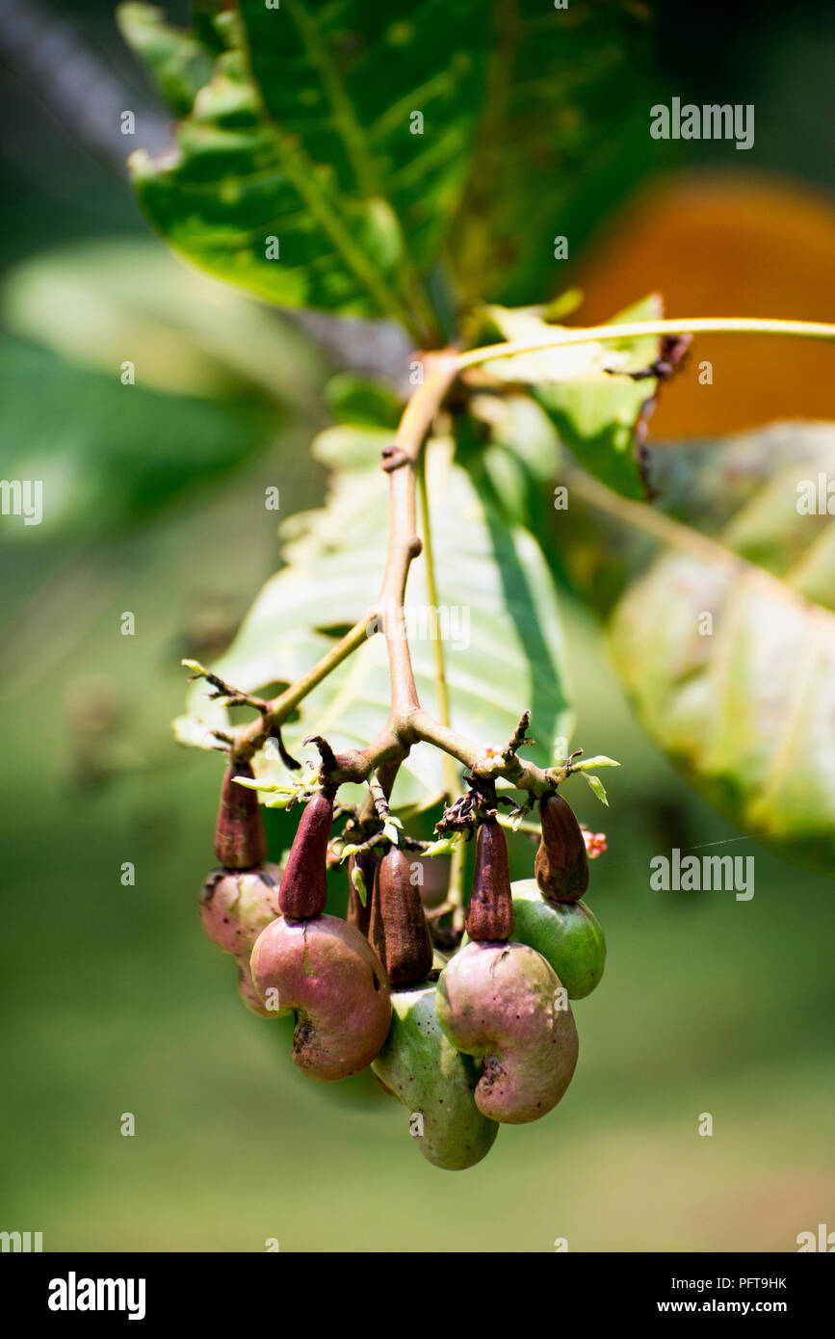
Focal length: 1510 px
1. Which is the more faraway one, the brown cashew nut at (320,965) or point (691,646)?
point (691,646)
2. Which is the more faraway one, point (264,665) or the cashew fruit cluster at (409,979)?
point (264,665)
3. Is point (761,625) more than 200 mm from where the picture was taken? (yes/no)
yes
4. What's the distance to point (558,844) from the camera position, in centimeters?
31.5
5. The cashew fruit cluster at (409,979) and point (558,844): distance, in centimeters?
4.4
